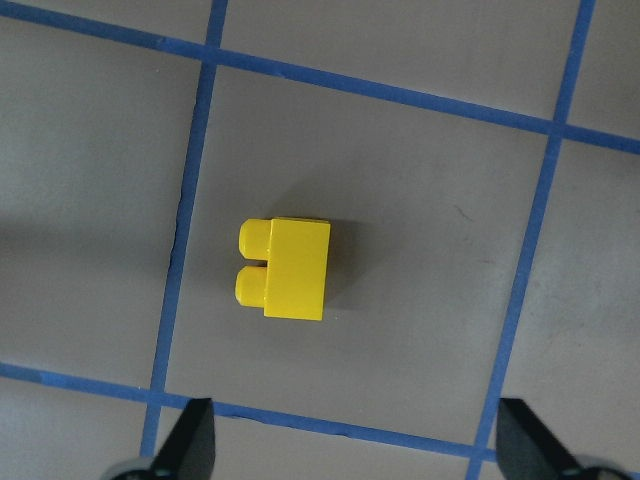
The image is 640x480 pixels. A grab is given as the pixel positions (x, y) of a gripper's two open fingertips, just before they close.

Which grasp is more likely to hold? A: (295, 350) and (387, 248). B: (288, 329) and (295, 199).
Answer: B

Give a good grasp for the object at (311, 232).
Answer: [[243, 317], [326, 206]]

